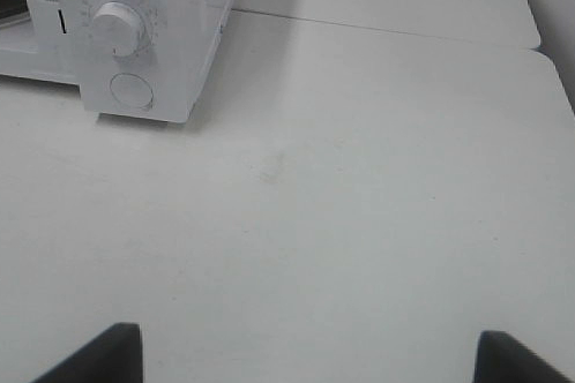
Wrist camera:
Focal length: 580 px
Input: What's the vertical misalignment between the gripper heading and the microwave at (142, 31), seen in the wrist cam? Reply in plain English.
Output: Jog 4.7 cm up.
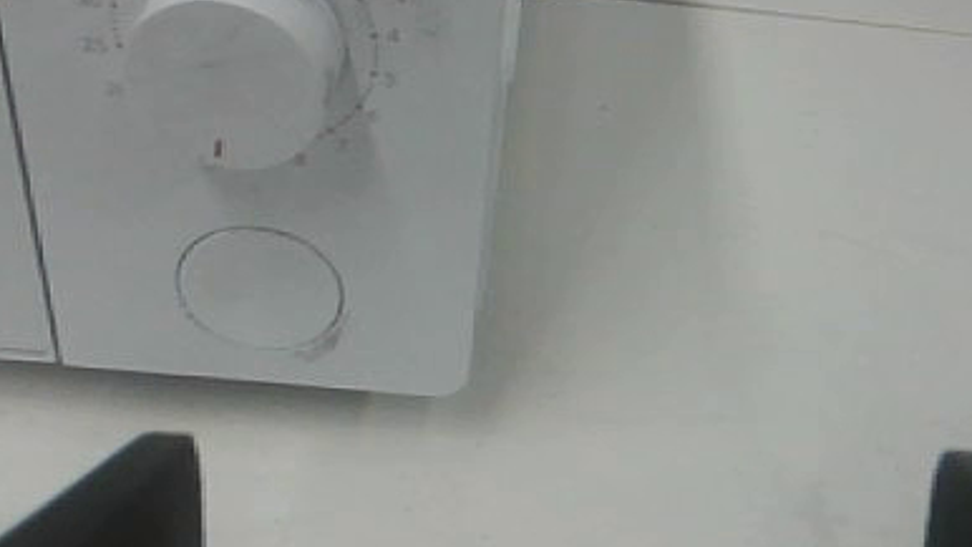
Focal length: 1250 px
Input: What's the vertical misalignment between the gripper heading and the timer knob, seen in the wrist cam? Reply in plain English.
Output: Jog 1.6 cm up.
